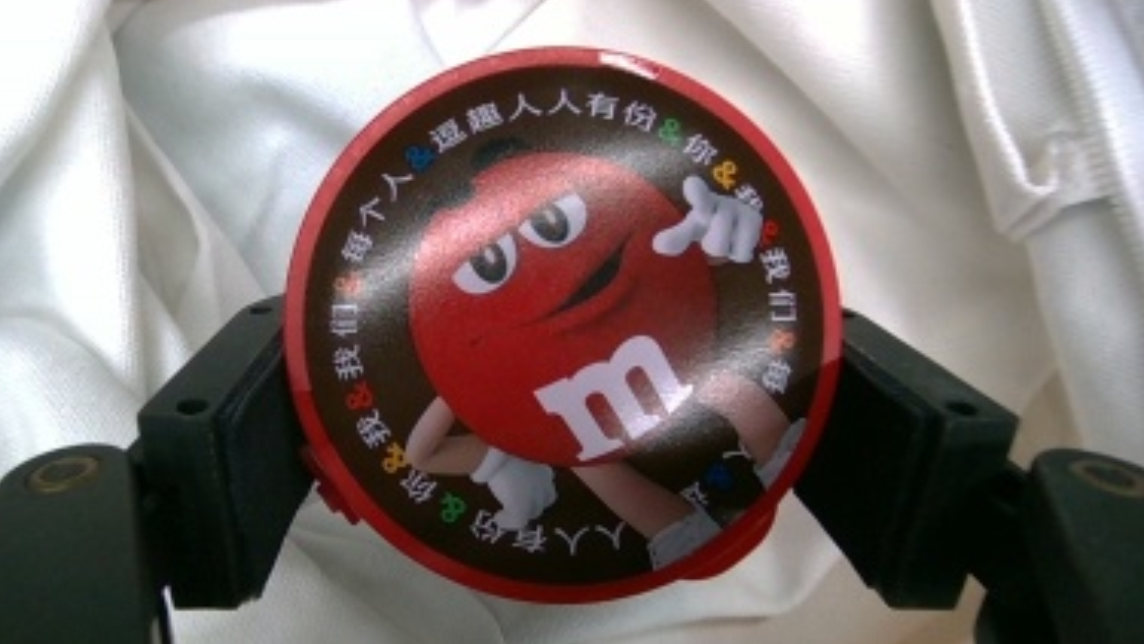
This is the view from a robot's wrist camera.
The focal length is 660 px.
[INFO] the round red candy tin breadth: 68 millimetres.
